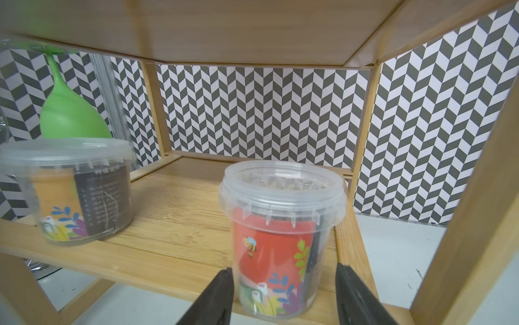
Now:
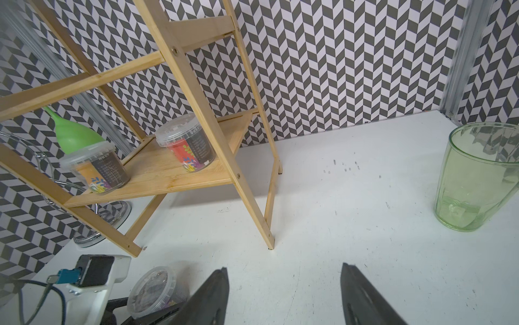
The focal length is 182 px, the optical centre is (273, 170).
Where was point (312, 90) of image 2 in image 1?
[381, 168]
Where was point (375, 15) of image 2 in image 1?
[481, 116]
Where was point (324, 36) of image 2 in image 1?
[417, 118]
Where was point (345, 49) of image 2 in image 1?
[435, 139]
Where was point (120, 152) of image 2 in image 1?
hidden
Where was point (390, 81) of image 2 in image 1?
hidden
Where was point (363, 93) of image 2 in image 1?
[439, 191]
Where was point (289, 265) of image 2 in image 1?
out of view
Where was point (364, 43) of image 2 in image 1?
[459, 140]
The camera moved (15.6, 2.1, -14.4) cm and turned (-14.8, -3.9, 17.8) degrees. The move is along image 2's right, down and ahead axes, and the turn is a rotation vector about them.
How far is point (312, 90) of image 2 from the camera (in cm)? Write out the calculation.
Match in image 1: (381, 168)
Lens distortion: small, but non-square pixels can throw off triangulation
Estimated depth ≈ 57.5 cm
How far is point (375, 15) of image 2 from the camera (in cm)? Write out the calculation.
Match in image 1: (481, 116)
Lens distortion: small, but non-square pixels can throw off triangulation
Estimated depth ≈ 44.8 cm
